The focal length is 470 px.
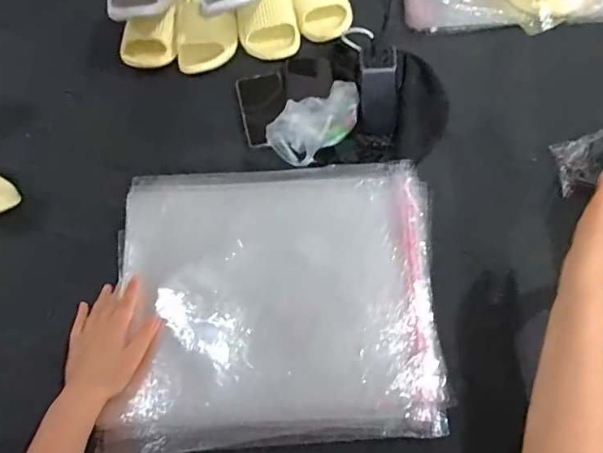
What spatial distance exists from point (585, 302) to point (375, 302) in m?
0.223

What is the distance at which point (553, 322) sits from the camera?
16.94 inches

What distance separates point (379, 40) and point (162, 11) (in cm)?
39.2

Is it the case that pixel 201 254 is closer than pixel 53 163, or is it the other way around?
pixel 201 254

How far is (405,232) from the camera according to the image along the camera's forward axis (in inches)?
22.99

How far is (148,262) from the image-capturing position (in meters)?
0.622

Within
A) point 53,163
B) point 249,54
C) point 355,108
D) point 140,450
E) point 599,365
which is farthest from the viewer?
point 249,54

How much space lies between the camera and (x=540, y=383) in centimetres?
41.5

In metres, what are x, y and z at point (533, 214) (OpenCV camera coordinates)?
(0.338, -0.018, 0.651)

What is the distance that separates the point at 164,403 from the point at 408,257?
33.0cm

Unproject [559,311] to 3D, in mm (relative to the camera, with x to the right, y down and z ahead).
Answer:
(253, 84, 430)

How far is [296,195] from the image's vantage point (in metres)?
0.625

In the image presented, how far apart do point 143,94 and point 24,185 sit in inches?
9.55

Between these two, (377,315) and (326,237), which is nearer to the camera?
(377,315)

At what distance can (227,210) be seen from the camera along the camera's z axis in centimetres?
62.7

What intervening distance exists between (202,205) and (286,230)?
12.1 centimetres

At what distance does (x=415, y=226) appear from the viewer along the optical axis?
0.585 m

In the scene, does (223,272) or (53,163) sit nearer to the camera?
(223,272)

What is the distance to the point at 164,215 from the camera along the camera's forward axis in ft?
2.097

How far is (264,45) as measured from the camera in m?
0.878

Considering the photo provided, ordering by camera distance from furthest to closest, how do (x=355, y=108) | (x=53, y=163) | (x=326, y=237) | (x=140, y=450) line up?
(x=53, y=163)
(x=355, y=108)
(x=326, y=237)
(x=140, y=450)

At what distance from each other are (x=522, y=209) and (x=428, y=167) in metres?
0.165

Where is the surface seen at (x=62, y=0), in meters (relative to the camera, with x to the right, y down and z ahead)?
(-0.572, -0.542, 1.233)
